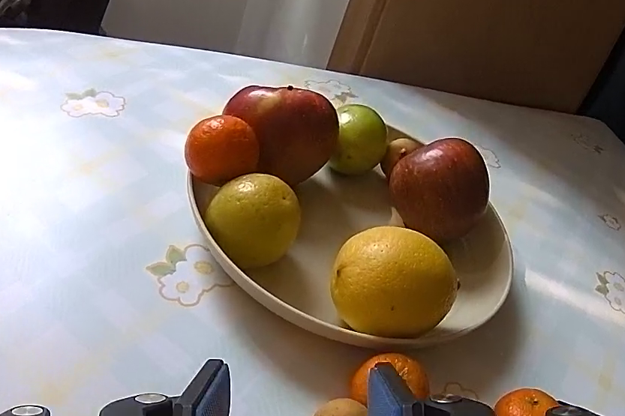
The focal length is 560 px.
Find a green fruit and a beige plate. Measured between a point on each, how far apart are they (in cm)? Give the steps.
Green fruit: pixel (363, 131), depth ≈ 34.7 cm
Beige plate: pixel (338, 205), depth ≈ 34.7 cm
Gap across the image ≈ 5.0 cm
Depth gap = 34.7 − 34.7 = 0.0 cm
Distance = √(gap across the image² + depth gap²) = √(5.0² + 0.0²) = 5.0 cm
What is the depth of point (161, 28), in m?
1.05
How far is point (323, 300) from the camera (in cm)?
29.0
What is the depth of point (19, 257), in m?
0.26
